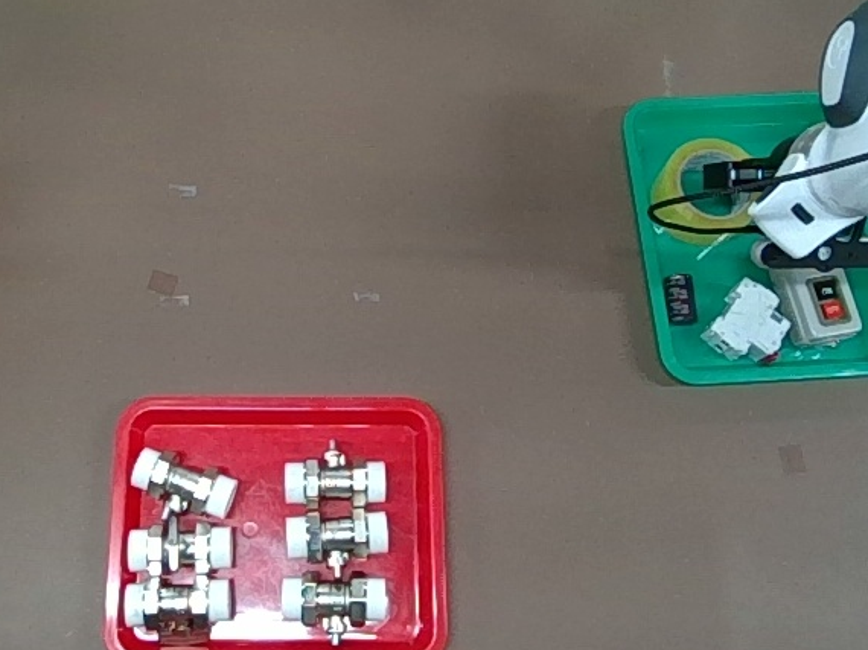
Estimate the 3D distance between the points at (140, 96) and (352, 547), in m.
0.58
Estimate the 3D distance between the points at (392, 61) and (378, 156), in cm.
12.7
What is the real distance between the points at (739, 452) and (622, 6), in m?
0.55
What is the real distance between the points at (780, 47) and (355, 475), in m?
0.74
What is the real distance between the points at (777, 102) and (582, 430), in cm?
45.0
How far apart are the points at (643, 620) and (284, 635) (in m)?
0.36
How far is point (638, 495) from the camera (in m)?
1.04
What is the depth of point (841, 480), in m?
1.04
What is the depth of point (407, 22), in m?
1.22
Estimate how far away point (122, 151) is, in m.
1.17
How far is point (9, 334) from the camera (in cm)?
109.5
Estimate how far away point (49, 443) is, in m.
1.06
